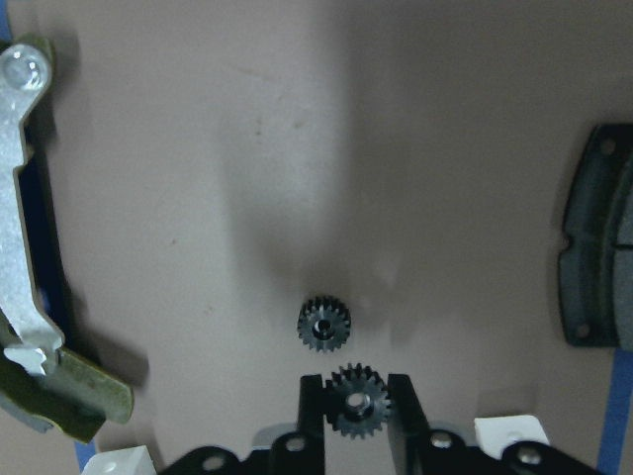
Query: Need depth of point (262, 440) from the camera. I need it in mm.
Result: 211
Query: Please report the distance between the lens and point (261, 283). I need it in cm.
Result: 19.0
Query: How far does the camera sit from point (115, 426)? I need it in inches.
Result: 8.4
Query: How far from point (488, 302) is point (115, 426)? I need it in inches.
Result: 6.9
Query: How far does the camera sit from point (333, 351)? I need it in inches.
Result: 7.8
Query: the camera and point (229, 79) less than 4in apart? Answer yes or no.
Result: No
